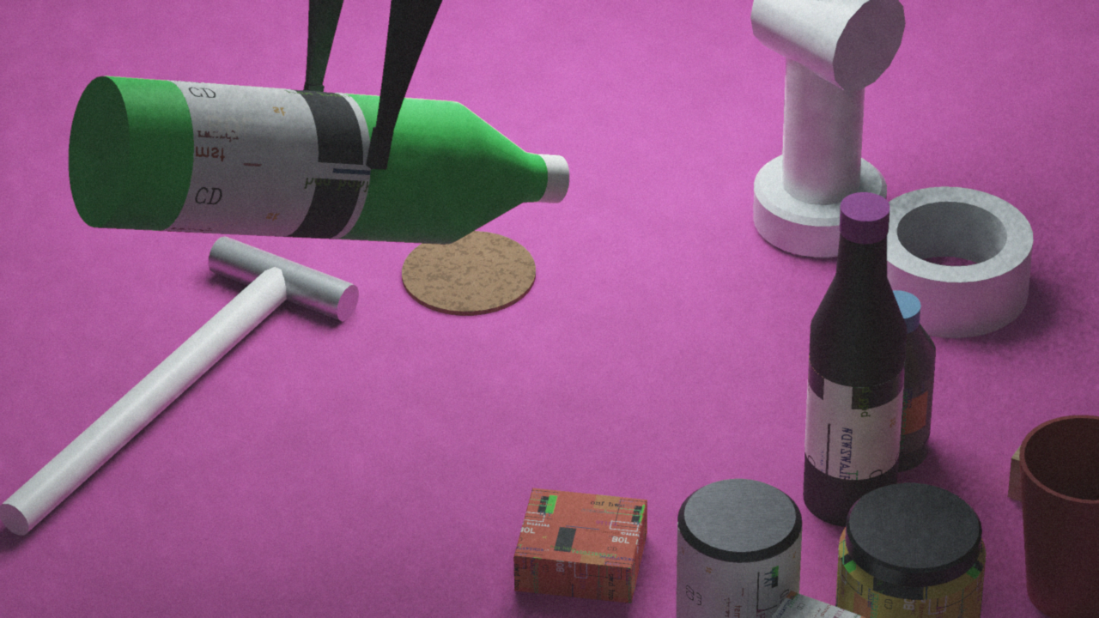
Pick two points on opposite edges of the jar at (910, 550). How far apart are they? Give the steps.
Physical span ≈ 8.6 cm
Edge pixels: (839, 550), (985, 550)
Apparent span = 985 - 839 = 146 px
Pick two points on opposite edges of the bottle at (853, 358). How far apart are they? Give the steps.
Physical span ≈ 5.9 cm
Edge pixels: (809, 356), (904, 362)
Apparent span = √((904 - 809)² + (362 - 356)²) = 95 px
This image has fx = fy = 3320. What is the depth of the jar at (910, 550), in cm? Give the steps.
Depth = focal length · physical span / apparent span = 3320 · 8.6 / 146 = 195.6 cm
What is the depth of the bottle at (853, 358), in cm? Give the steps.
Depth = focal length · physical span / apparent span = 3320 · 5.9 / 95 = 206.2 cm
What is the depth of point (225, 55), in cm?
257.0
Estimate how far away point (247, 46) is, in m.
2.58
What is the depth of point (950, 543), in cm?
195.4
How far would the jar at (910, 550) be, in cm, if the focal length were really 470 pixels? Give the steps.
Depth = focal length · physical span / apparent span = 470 · 8.6 / 146 = 27.7 cm
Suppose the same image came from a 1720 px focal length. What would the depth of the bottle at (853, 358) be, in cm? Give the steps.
Depth = focal length · physical span / apparent span = 1720 · 5.9 / 95 = 106.8 cm
